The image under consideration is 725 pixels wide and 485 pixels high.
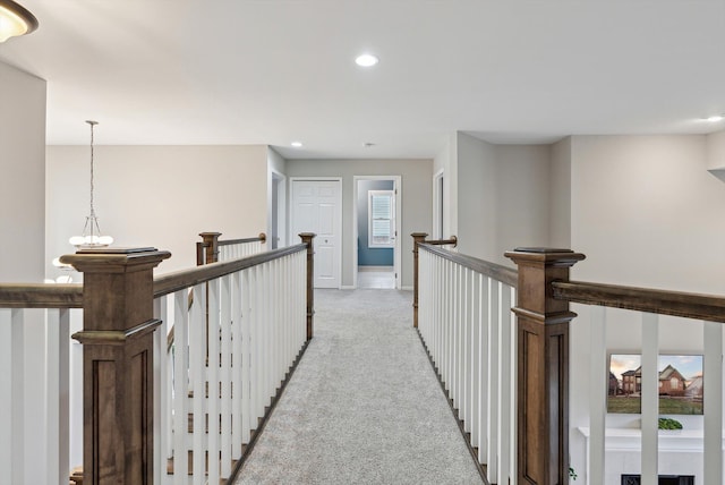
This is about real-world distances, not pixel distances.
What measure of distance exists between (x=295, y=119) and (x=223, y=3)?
2.42 metres

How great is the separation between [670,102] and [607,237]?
1.99m

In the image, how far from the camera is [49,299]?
3.43ft

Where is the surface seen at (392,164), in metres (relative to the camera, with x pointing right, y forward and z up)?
(0.53, 7.32, 1.36)

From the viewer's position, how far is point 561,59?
3027 millimetres

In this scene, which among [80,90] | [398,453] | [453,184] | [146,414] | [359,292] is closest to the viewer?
[146,414]

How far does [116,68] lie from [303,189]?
4.30 meters

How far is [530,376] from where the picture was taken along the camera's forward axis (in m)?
1.25

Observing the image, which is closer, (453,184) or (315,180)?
(453,184)

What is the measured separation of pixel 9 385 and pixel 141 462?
436mm

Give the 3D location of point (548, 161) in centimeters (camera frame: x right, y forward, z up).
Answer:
(283, 636, 123)

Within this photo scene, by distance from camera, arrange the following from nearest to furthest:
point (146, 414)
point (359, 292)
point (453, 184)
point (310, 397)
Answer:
point (146, 414) → point (310, 397) → point (453, 184) → point (359, 292)

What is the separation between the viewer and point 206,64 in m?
3.14

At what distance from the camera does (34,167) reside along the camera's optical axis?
3494mm

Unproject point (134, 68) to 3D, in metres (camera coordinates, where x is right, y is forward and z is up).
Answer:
(-1.77, 3.24, 1.35)

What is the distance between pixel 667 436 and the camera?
19.0 feet

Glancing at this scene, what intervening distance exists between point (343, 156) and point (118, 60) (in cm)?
434

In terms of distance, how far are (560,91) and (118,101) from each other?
13.6ft

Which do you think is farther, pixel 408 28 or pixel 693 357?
pixel 693 357

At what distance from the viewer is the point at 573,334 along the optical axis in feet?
17.5

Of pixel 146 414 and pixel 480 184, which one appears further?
pixel 480 184

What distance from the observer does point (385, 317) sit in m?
4.80

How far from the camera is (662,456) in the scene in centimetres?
555
